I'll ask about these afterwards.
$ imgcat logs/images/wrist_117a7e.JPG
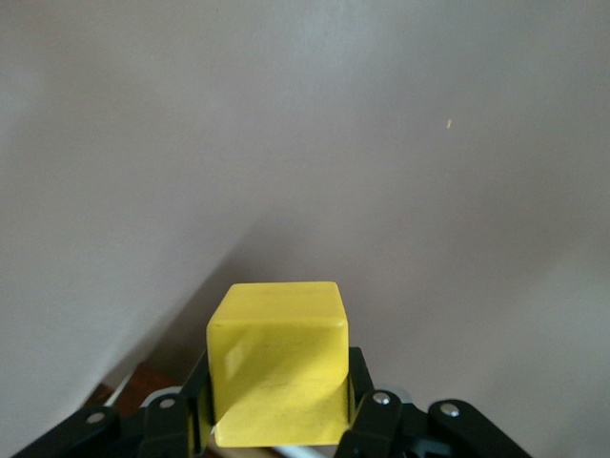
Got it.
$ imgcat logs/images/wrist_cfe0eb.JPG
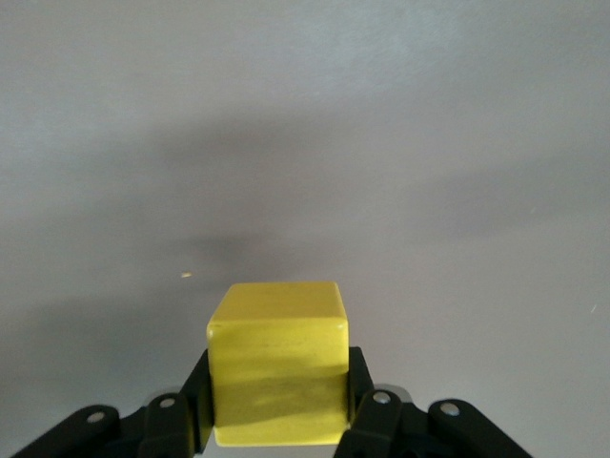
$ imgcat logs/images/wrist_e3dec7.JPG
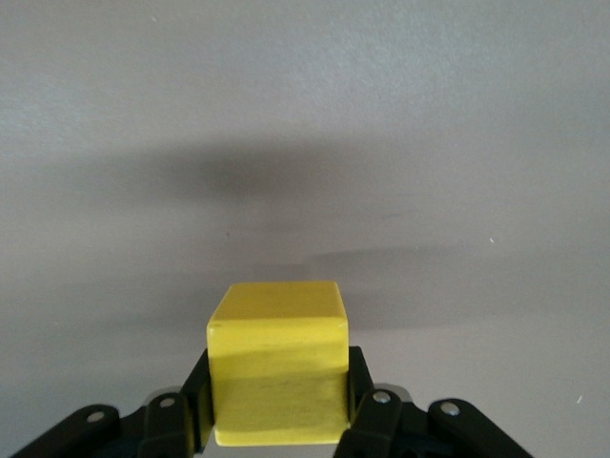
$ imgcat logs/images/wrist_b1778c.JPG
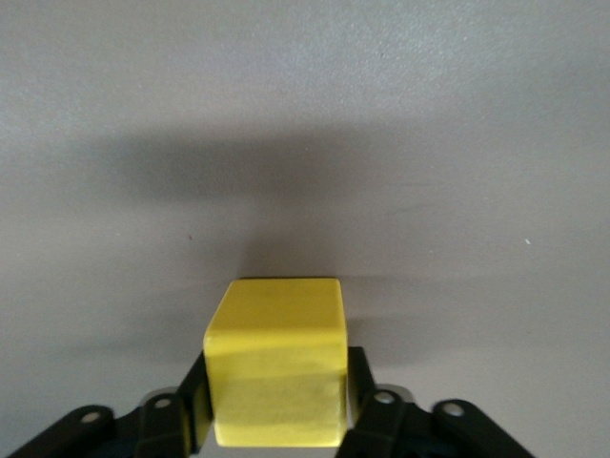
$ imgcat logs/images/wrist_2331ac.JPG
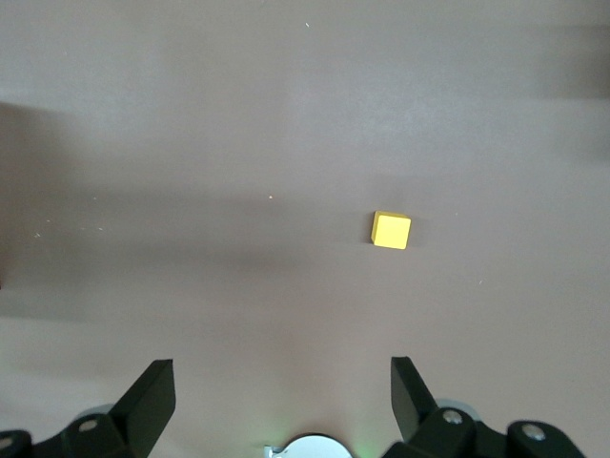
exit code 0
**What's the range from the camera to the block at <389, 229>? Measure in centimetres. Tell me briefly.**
Depth: 58 cm.

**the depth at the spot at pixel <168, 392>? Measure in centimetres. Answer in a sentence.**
It's about 15 cm away.

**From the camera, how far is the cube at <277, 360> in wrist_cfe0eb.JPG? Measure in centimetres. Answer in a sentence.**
The cube at <277, 360> in wrist_cfe0eb.JPG sits about 13 cm away.

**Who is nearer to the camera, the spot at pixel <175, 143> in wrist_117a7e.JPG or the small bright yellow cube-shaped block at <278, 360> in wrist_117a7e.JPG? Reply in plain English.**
Going with the small bright yellow cube-shaped block at <278, 360> in wrist_117a7e.JPG.

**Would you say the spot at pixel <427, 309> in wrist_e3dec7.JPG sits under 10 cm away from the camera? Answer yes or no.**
no

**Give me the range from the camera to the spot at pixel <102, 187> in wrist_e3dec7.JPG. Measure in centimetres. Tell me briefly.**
Approximately 20 cm.

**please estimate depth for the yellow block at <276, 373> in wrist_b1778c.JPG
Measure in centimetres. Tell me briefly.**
Roughly 13 cm from the viewpoint.

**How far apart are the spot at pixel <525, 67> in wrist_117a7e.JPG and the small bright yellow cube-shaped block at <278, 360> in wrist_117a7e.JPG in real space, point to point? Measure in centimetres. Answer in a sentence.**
The distance is about 45 cm.

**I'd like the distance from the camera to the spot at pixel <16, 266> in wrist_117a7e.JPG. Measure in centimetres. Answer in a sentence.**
It's about 42 cm away.

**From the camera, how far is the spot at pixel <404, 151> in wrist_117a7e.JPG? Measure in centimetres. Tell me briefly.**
About 43 cm from the camera.

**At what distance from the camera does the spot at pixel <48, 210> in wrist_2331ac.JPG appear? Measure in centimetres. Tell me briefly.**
66 cm, roughly.

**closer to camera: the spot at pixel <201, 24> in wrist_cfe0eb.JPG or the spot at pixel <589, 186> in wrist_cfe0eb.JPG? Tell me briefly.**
The spot at pixel <201, 24> in wrist_cfe0eb.JPG, I think.

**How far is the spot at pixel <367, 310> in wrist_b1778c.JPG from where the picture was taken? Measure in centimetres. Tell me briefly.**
Approximately 17 cm.

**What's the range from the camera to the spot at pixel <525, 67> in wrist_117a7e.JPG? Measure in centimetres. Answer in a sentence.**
The depth is 42 cm.

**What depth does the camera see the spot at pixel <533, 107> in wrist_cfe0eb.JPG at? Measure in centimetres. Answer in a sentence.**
The depth is 28 cm.

